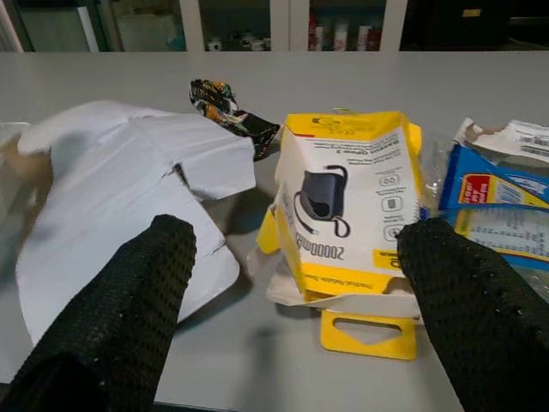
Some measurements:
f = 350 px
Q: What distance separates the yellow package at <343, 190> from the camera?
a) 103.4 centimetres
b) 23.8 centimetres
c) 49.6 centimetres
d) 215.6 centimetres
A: b
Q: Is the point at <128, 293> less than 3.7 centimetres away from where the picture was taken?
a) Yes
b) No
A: b
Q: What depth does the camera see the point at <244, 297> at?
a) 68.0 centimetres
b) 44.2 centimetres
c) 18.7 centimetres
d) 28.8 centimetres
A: c
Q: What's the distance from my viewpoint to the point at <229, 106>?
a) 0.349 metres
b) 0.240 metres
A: a
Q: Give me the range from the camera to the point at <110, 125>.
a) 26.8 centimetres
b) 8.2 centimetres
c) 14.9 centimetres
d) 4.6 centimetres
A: a
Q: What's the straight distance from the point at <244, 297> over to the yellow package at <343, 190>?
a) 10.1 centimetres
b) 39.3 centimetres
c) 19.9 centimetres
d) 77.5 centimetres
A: a
